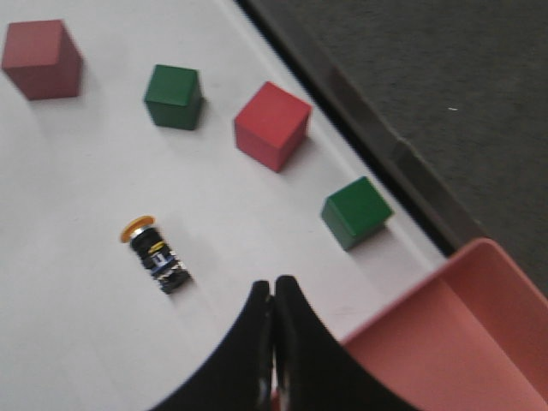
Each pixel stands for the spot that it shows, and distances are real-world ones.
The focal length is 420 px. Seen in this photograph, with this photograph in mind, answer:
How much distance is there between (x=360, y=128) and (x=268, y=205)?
0.418ft

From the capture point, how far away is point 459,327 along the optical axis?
410mm

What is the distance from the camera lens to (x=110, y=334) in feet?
1.336

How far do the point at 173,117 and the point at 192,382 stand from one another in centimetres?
43.0

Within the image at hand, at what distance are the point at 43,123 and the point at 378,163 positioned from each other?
1.272 feet

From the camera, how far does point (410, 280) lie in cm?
43.1

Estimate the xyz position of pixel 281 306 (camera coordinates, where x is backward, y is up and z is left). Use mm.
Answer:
(-96, -25, -2)

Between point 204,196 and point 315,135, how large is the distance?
0.483 feet

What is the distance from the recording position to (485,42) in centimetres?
42.9

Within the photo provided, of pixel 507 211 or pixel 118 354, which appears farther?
pixel 118 354

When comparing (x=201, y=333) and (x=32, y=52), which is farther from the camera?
(x=32, y=52)

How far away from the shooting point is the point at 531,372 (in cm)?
38.1

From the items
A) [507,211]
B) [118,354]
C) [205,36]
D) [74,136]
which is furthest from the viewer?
[205,36]

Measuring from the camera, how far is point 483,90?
407 millimetres

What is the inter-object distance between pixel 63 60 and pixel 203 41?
165 mm

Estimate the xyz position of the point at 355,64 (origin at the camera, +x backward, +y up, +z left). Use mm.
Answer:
(-413, 128, -82)

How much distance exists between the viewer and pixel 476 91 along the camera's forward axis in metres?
0.406

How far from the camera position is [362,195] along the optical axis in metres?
0.411

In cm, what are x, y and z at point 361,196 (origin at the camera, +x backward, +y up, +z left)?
(-41.1, -0.1, -8.8)

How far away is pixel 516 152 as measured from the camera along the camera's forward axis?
1.255 ft

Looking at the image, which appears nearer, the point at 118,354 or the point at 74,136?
the point at 118,354

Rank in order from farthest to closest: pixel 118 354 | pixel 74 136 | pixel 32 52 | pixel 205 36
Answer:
pixel 205 36 > pixel 74 136 > pixel 32 52 > pixel 118 354

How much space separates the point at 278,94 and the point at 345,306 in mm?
226
